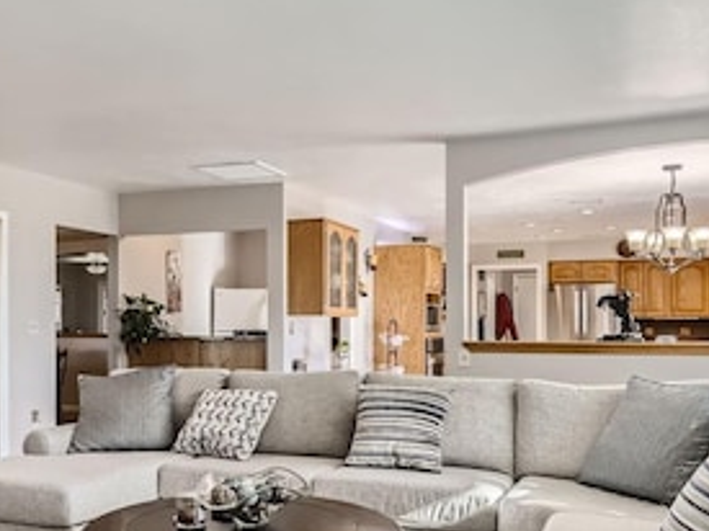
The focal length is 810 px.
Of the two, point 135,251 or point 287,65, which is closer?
point 287,65

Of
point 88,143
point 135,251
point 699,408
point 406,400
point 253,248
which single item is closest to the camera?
point 699,408

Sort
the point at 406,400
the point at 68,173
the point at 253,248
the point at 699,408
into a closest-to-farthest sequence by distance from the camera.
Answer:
1. the point at 699,408
2. the point at 406,400
3. the point at 68,173
4. the point at 253,248

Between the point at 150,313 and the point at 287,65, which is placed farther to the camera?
the point at 150,313

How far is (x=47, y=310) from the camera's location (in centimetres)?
666

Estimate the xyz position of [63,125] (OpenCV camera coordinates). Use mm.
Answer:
(-1864, -885, 5113)

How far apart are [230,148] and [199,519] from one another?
3.77m

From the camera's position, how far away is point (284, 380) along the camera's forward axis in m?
4.48

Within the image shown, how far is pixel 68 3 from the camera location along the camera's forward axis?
3243mm

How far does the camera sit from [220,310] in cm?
875

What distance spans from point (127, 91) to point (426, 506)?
2.71m

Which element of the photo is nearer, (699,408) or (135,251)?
(699,408)

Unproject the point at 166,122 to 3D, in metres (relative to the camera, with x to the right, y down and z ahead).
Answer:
(-1.20, -0.89, 5.15)

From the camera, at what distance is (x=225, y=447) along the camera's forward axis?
4.09 meters

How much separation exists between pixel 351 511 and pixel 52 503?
51.3 inches

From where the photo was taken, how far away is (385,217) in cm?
989

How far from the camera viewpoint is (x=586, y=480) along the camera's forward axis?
364 cm

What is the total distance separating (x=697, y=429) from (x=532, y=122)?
2581mm

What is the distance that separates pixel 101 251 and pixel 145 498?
182 inches

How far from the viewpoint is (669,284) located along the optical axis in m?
11.0

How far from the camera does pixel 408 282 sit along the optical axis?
10.7 meters

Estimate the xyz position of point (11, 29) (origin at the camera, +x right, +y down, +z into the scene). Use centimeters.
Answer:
(-149, -101, 349)

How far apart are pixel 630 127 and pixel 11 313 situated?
471 centimetres
